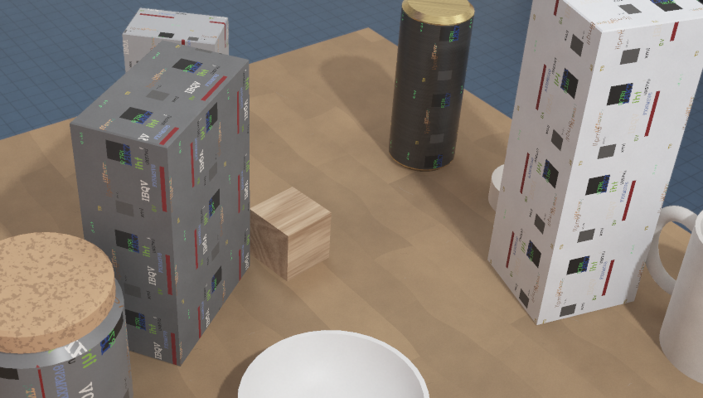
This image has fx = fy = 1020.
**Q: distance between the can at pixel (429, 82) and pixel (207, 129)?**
23.2 centimetres

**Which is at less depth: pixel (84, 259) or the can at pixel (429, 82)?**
pixel (84, 259)

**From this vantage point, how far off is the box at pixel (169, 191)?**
54.4 centimetres

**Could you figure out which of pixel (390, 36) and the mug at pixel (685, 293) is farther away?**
pixel (390, 36)

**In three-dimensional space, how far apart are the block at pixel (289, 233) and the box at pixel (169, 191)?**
14.1 centimetres

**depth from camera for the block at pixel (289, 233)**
67.0 centimetres

